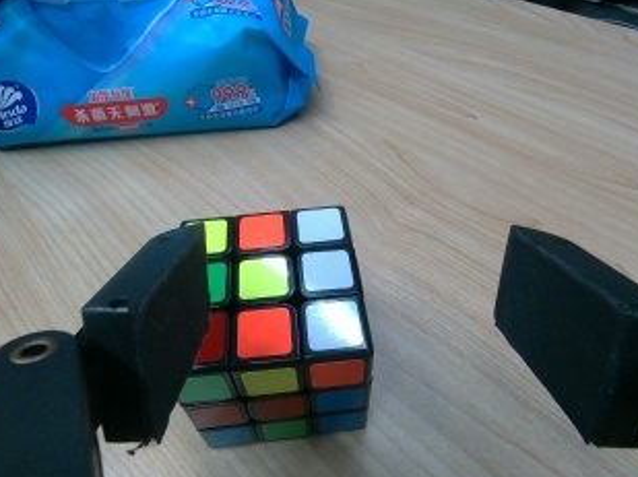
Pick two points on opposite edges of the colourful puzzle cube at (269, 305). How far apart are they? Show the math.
Actual size ≈ 7.5 cm
Edges: (260, 213), (283, 439)
Apparent size = √((283 − 260)² + (439 − 213)²) = 227 px
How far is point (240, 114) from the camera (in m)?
0.268
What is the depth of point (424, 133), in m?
0.270
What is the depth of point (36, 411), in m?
0.054
